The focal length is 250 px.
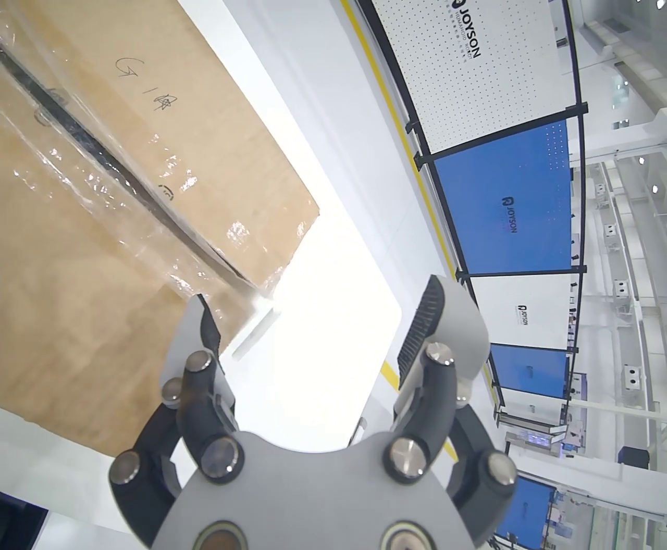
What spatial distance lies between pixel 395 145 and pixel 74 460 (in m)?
2.303

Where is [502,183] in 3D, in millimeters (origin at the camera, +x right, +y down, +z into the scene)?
(1511, -786, 2032)

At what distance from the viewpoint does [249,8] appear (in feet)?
3.555

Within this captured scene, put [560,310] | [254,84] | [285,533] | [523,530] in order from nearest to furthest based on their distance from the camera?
[285,533]
[254,84]
[560,310]
[523,530]

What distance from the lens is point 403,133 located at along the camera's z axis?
6.841 ft

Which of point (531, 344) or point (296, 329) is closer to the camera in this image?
point (296, 329)

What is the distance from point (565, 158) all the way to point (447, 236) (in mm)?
1204

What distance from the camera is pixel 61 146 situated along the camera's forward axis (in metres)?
0.107

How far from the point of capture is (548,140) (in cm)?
165.1

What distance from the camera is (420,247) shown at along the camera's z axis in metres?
2.274

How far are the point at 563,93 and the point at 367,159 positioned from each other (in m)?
1.335

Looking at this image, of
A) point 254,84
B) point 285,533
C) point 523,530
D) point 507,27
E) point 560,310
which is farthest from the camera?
point 523,530

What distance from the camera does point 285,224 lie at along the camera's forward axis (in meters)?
0.204

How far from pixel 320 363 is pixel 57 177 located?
17.26 inches

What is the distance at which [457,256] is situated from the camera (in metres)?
2.823

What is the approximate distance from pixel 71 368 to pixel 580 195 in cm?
282.8

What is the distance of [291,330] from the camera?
0.428 metres

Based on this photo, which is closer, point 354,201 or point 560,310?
point 354,201

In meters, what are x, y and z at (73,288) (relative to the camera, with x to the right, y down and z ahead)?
(-0.122, 0.006, 0.119)

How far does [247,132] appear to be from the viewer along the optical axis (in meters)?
0.189

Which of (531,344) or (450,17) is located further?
(531,344)

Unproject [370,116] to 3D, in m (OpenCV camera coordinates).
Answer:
(0.335, -1.140, 1.751)

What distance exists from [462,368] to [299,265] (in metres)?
0.365
